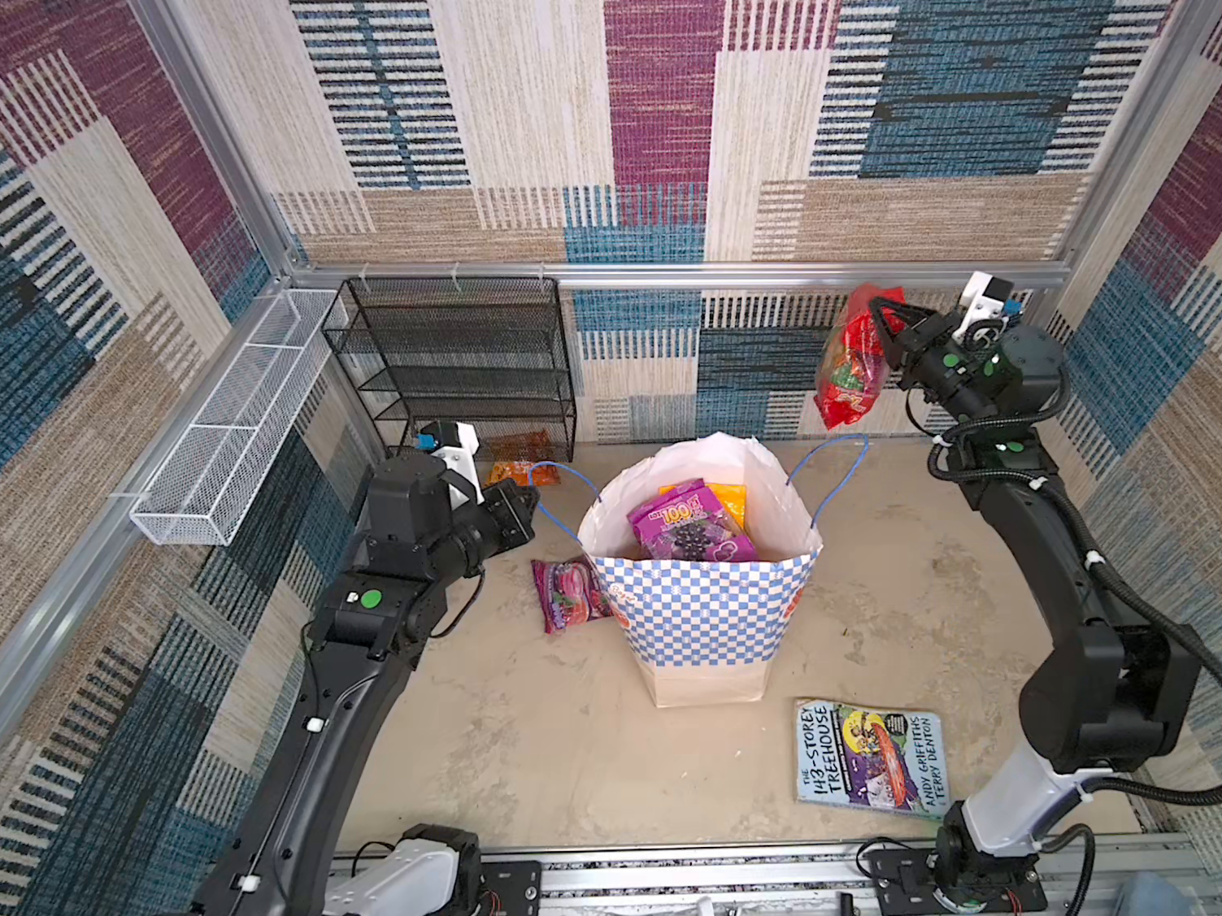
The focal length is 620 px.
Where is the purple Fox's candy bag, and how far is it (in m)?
(570, 596), 0.980 m
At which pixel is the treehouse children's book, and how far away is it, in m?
(849, 753), 0.830 m
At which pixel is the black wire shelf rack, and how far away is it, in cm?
(489, 356), 111.7 cm
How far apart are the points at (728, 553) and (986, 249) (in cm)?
65.0
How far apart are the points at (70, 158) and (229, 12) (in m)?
0.270
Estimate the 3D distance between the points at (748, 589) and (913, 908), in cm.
42.7
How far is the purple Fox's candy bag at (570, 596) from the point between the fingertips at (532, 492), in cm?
31.0
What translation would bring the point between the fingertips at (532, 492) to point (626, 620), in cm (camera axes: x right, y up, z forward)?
10.5, -16.2, 7.3
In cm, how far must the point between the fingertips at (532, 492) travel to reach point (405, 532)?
22.7
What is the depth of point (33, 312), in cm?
56.6
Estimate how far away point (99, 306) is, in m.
0.634
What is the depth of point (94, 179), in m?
0.633
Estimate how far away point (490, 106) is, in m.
0.793
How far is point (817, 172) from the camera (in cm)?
88.2
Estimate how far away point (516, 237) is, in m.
0.936
